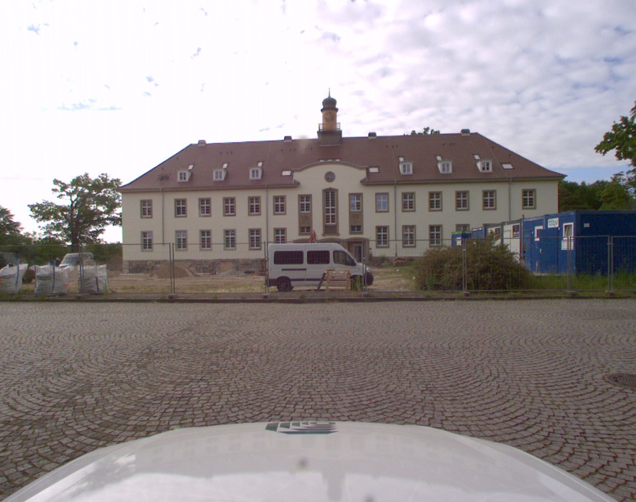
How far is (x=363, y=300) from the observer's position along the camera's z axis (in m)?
15.0

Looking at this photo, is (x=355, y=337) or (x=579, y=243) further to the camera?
(x=579, y=243)

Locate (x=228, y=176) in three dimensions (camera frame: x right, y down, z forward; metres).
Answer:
(-11.01, -8.91, 51.57)

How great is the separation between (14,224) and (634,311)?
85.5 m

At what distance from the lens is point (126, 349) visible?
6845mm

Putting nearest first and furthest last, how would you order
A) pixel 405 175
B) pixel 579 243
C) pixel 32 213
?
pixel 579 243 < pixel 405 175 < pixel 32 213

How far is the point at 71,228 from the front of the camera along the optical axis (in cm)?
7442

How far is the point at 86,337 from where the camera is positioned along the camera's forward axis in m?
8.01

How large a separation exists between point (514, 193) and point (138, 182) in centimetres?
4366

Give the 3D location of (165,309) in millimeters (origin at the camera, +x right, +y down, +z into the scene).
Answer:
(-4478, 1687, 12230)

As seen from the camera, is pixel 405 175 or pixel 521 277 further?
pixel 405 175

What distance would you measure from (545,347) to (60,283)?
1657 cm

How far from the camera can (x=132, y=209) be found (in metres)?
50.3

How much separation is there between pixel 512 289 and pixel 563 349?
9.07 metres

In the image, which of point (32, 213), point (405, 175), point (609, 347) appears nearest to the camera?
point (609, 347)

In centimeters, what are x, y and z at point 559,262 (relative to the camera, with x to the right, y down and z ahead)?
(1052, 51, 1946)

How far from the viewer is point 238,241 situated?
4984 centimetres

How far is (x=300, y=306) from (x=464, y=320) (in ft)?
17.5

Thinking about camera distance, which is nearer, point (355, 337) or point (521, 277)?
point (355, 337)

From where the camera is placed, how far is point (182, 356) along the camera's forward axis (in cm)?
655

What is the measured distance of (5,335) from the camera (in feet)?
27.4

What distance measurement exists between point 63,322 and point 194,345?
4870 mm

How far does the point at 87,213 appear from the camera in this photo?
74115 millimetres
